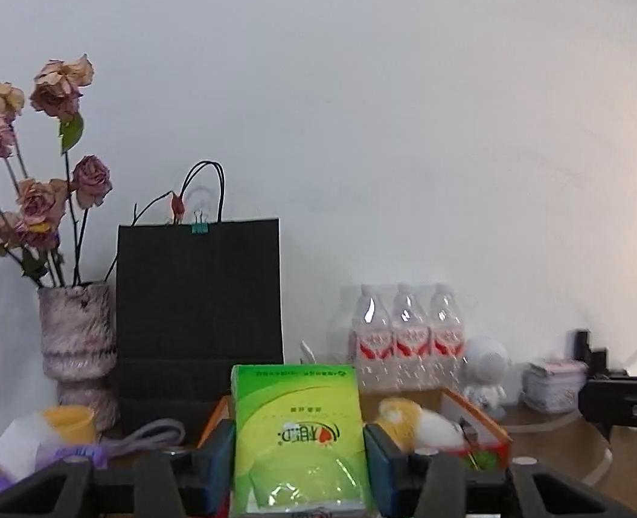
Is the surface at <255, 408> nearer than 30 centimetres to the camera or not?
Yes.

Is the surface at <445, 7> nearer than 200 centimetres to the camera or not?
Yes.

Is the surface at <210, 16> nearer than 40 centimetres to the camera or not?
No.

